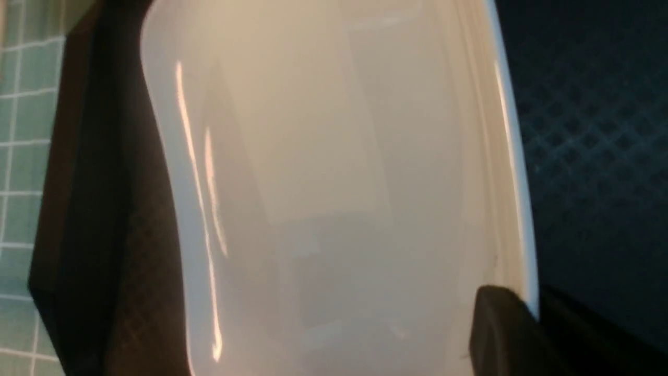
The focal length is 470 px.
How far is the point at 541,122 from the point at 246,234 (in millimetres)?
164

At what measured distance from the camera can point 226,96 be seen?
274 millimetres

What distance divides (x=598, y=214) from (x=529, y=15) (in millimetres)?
104

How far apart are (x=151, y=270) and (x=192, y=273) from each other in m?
0.045

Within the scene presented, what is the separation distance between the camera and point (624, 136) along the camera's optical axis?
0.220 m

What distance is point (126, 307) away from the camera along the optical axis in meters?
0.309

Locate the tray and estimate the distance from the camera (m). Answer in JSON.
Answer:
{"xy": [590, 130], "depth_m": 0.225}

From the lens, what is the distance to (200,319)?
26.9 centimetres

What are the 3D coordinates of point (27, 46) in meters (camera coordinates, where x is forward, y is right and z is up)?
(0.370, -0.248, 0.118)

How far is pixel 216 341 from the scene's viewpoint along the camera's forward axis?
10.31 inches

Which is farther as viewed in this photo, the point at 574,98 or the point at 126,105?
the point at 126,105

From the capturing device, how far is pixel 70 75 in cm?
31.5

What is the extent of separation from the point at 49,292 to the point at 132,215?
0.067 m

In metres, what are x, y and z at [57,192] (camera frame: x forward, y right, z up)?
(0.306, -0.184, 0.003)

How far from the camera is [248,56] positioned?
0.268 m

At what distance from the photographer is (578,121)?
0.227 m

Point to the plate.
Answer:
[339,182]

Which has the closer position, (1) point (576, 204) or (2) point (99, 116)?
(1) point (576, 204)

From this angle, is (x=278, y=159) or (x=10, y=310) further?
(x=10, y=310)
